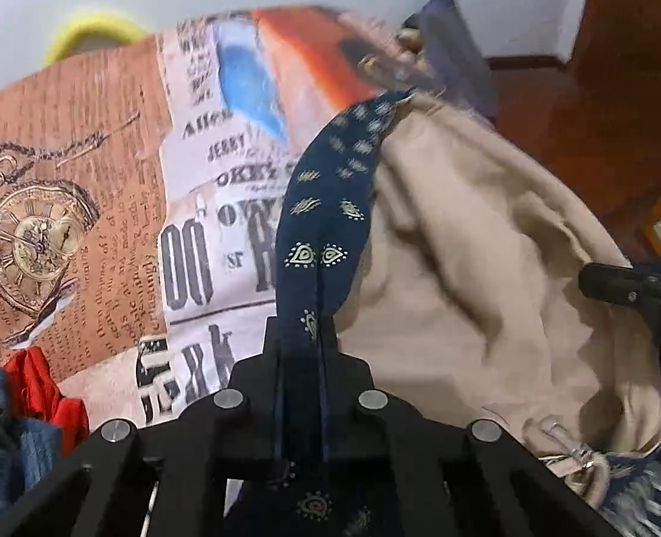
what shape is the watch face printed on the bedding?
it's round.
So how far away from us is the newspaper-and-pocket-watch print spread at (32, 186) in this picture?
From where the picture was taken, the newspaper-and-pocket-watch print spread at (32, 186) is about 26.0 cm away.
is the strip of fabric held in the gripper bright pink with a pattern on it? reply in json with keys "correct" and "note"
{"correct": false, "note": "the patterned fabric in the gripper is dark navy blue, not pink"}
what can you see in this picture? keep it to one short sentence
there's a black gripper, a navy patterned strip of fabric, a beige cloth item, printed bedding, some red and denim-blue fabric, and a bit of brown floor.
